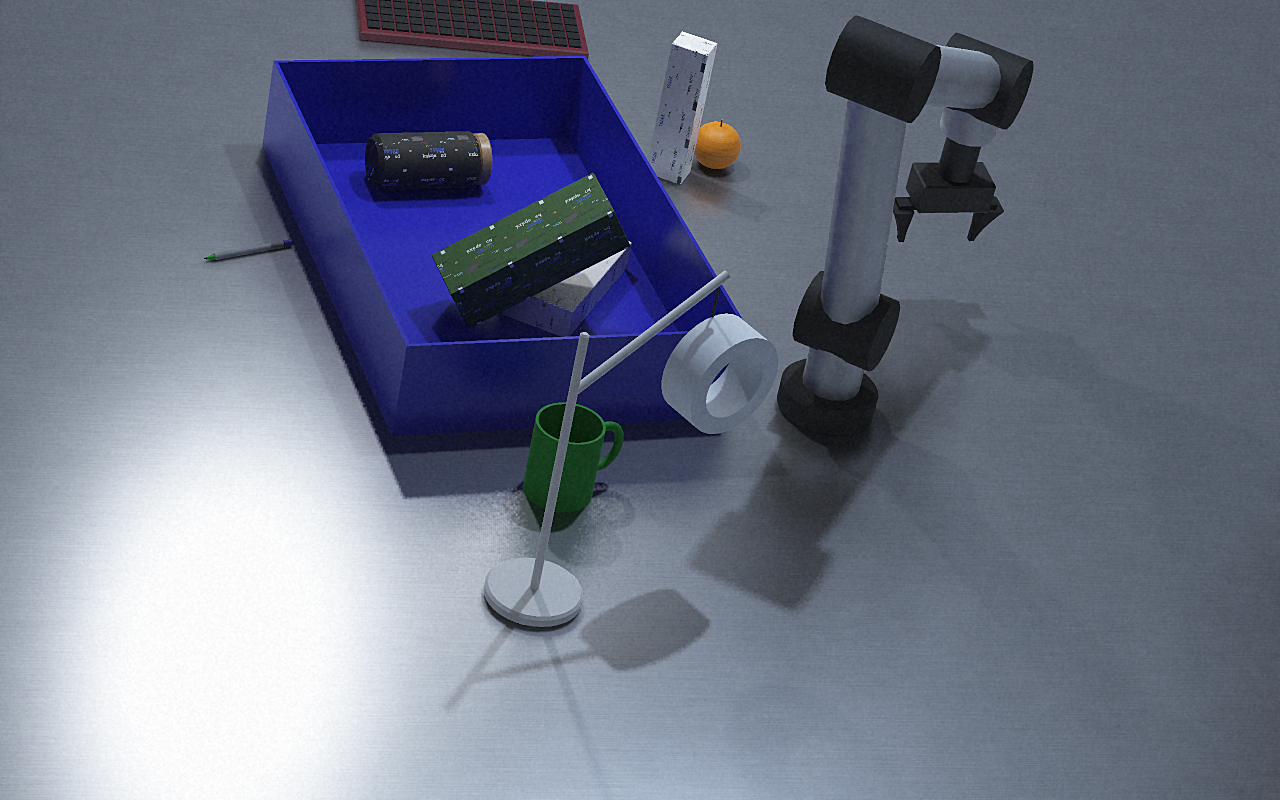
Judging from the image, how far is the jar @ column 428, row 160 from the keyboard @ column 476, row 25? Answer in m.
Around 0.43 metres.
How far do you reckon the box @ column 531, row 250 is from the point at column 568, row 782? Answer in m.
Around 0.78 metres.
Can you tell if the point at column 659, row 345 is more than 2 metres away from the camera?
Yes.
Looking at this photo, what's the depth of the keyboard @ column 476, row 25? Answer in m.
Around 4.55 metres.
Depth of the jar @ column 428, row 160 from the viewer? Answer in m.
Around 4.18 metres.
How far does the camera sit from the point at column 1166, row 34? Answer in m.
Around 4.92 metres.
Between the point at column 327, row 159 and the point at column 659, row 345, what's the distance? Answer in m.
Around 0.61 metres.
